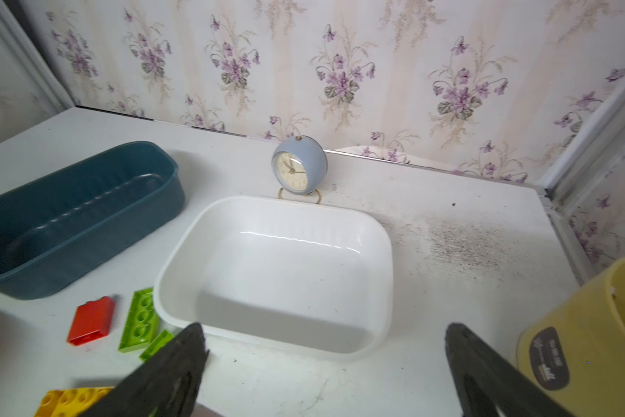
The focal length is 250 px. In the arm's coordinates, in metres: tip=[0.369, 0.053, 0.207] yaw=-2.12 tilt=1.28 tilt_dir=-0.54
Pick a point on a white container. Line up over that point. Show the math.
White container: at (283, 273)
Going straight down, the gripper lands: below the image
Offset right in the image ~ -0.050 m
Offset up in the image ~ 0.137 m
Image right, in the arm's axes = (cos(yaw), sin(yaw)) = (cos(-2.12), sin(-2.12)) = (-0.522, -0.853)
Image up, in the arm's axes = (-sin(yaw), cos(yaw)) = (0.853, -0.522)
Move = offset right * image right + offset up * image up = -0.050 * (-0.522, -0.853) + 0.137 * (0.853, -0.522) = (0.143, -0.029) m
Target = tip + move = (0.369, 0.053) + (0.143, -0.029) = (0.512, 0.024) m
Length of the move = sqrt(0.143**2 + (-0.029)**2) = 0.146 m
Lined up to begin with (within 0.02 m)? 0.146 >= 0.02, so no
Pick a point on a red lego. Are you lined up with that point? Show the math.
Red lego: at (91, 321)
Going straight down, the gripper lands: below the image
Offset right in the image ~ -0.260 m
Offset up in the image ~ 0.078 m
Image right, in the arm's axes = (cos(yaw), sin(yaw)) = (cos(-2.12), sin(-2.12)) = (-0.522, -0.853)
Image up, in the arm's axes = (-sin(yaw), cos(yaw)) = (0.853, -0.522)
Move = offset right * image right + offset up * image up = -0.260 * (-0.522, -0.853) + 0.078 * (0.853, -0.522) = (0.202, 0.181) m
Target = tip + move = (0.369, 0.053) + (0.202, 0.181) = (0.571, 0.234) m
Length of the move = sqrt(0.202**2 + 0.181**2) = 0.271 m
Lined up (within 0.02 m)? 0.271 >= 0.02, so no
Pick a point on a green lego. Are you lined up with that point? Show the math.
Green lego: at (139, 319)
Going straight down, the gripper lands: below the image
Offset right in the image ~ -0.210 m
Offset up in the image ~ 0.081 m
Image right, in the arm's axes = (cos(yaw), sin(yaw)) = (cos(-2.12), sin(-2.12)) = (-0.522, -0.853)
Image up, in the arm's axes = (-sin(yaw), cos(yaw)) = (0.853, -0.522)
Move = offset right * image right + offset up * image up = -0.210 * (-0.522, -0.853) + 0.081 * (0.853, -0.522) = (0.179, 0.137) m
Target = tip + move = (0.369, 0.053) + (0.179, 0.137) = (0.548, 0.190) m
Length of the move = sqrt(0.179**2 + 0.137**2) = 0.225 m
Lined up (within 0.02 m)? 0.225 >= 0.02, so no
